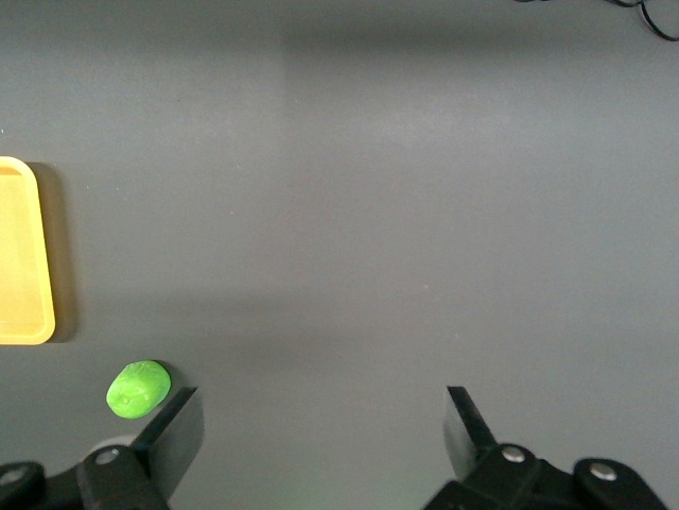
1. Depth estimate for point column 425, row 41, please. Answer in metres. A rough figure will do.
0.53
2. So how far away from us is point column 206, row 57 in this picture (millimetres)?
537
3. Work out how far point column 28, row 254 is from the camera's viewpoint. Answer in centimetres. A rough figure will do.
59
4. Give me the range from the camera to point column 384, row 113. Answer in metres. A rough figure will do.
0.54
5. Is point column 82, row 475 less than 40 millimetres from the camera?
No
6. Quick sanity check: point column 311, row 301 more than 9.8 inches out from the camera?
Yes
